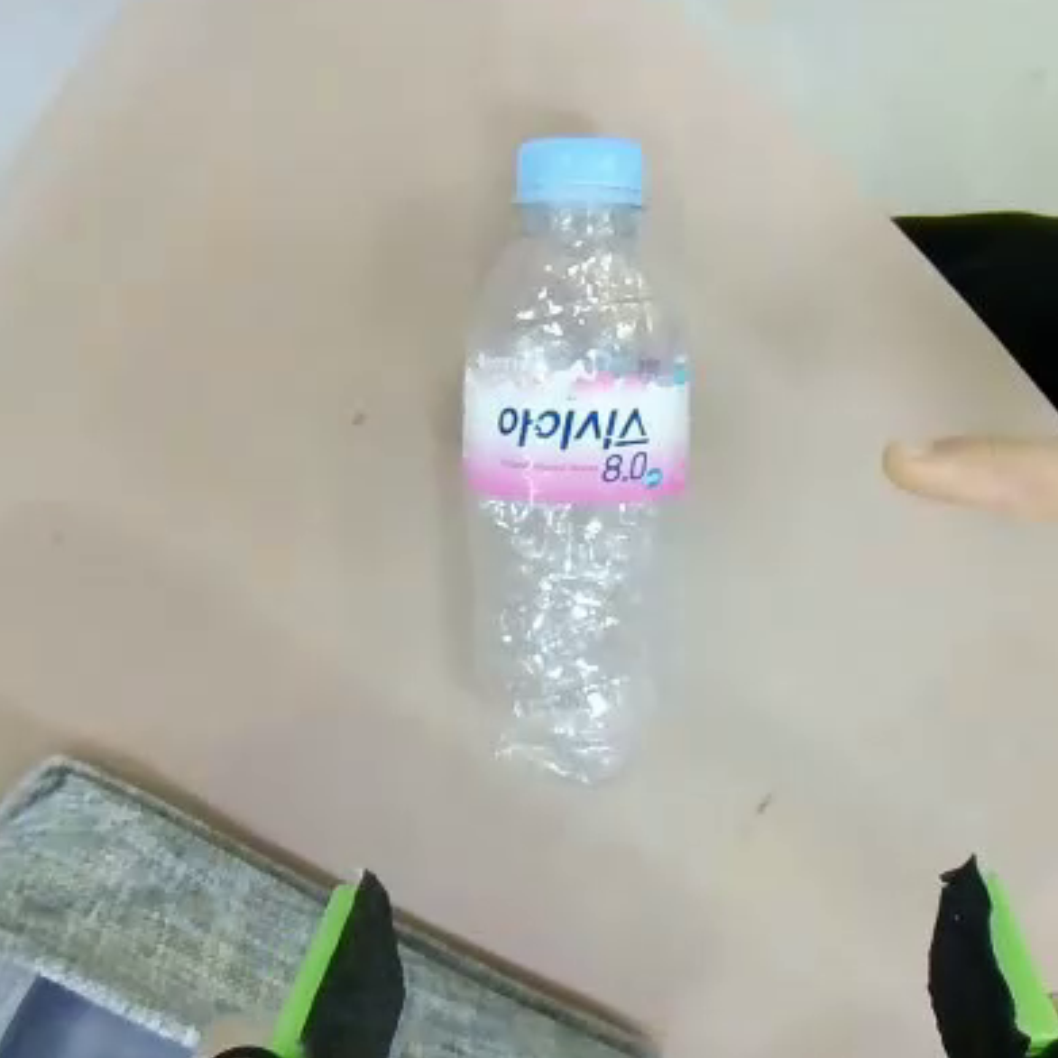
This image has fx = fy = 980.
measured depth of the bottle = 23.4 centimetres
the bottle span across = 5.7 centimetres
